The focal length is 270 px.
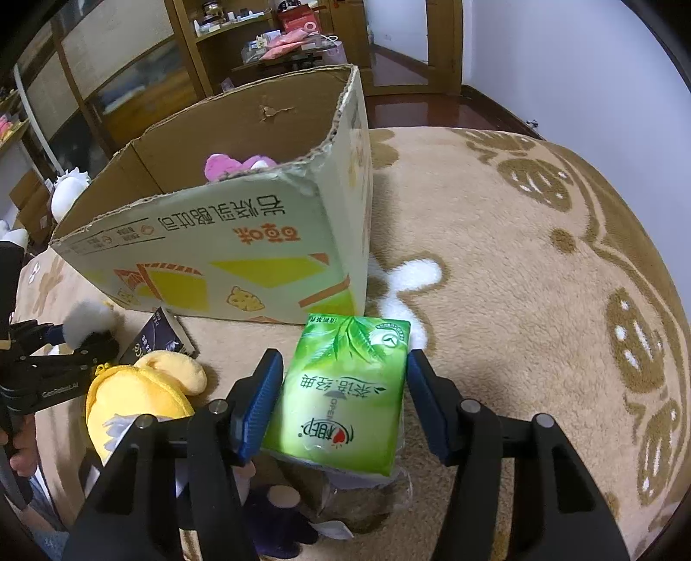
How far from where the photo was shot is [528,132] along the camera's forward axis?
0.98 m

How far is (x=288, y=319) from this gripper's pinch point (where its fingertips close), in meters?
0.05

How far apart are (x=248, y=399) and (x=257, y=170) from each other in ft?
0.23

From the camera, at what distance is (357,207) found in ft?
0.39

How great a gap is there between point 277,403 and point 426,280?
11.4 cm

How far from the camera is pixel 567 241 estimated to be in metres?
0.15

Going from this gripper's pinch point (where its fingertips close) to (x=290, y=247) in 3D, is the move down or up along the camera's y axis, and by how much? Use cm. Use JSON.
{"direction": "up", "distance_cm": 5.1}

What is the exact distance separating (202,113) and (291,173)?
18.6 centimetres

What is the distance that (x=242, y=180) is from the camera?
0.07 meters

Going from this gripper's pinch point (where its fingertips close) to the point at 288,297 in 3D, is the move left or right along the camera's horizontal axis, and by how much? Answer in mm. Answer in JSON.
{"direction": "left", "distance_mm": 29}

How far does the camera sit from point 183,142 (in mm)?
190

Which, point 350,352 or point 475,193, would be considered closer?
point 350,352

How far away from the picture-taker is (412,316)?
15.3cm

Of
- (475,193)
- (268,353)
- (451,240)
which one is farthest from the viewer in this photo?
(475,193)

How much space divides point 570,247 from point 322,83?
0.22 meters

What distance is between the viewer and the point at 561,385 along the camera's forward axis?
0.11 metres

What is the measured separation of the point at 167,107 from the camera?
0.87 meters

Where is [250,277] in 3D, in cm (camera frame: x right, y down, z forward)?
(-4.3, -0.4, 11.8)

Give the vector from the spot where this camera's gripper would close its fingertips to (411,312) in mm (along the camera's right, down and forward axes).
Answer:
(39, -21, 25)

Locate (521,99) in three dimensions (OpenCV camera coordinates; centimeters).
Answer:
(95.8, -101.3, 92.5)

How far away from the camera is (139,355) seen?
14.5 cm

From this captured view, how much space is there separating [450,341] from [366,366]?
0.196ft

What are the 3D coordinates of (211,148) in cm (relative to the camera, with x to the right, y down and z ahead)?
(-12.2, -12.6, 19.8)

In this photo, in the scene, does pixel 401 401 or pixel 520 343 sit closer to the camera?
pixel 401 401

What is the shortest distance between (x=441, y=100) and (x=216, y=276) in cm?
195.8

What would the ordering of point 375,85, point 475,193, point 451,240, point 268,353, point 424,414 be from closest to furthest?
point 424,414, point 268,353, point 451,240, point 475,193, point 375,85
